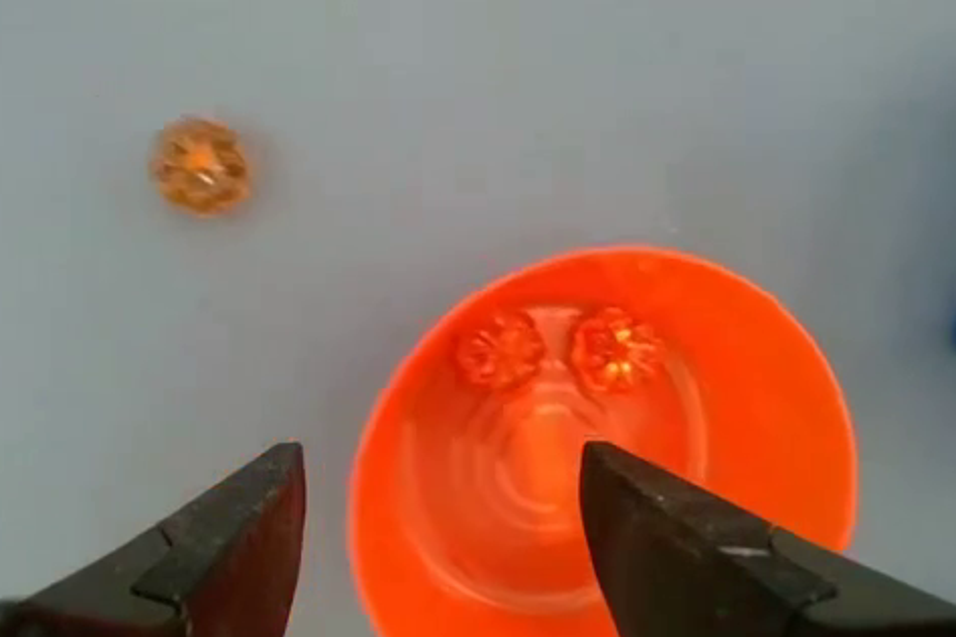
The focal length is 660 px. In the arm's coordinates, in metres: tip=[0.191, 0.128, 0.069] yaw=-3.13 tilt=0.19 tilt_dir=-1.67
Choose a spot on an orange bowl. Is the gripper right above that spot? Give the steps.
Orange bowl: pixel (720, 403)
Spot straight below the gripper: (416, 391)
Gap right in the picture ≈ 0.084 m
Gap up in the picture ≈ -0.004 m
Picture right, in the arm's axes = (cos(yaw), sin(yaw)) = (cos(-3.13), sin(-3.13)) = (-1.000, -0.012)
Picture up, in the arm's axes = (-sin(yaw), cos(yaw)) = (0.012, -1.000)
Move = gap right × picture right + gap up × picture up = 0.084 × (-1.000, -0.012) + (-0.004) × (0.012, -1.000) = (-0.084, 0.003) m
Target = tip + move = (0.191, 0.128) + (-0.084, 0.003) = (0.107, 0.131) m
Length of the move = √((-0.084)² + 0.003²) = 0.084 m
Lined up (within 0.02 m)? 0.084 ≥ 0.02, so no
